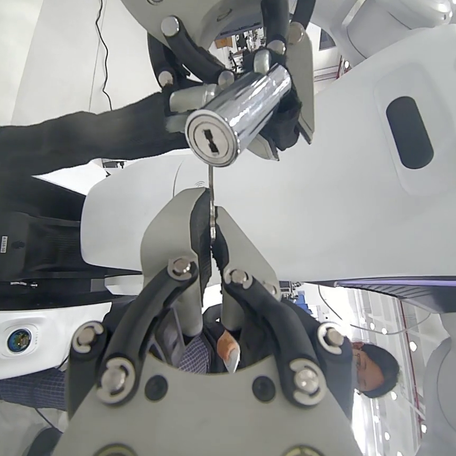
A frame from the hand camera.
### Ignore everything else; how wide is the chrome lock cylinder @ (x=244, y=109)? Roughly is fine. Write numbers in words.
two centimetres

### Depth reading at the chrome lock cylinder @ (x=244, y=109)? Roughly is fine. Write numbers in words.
eight centimetres

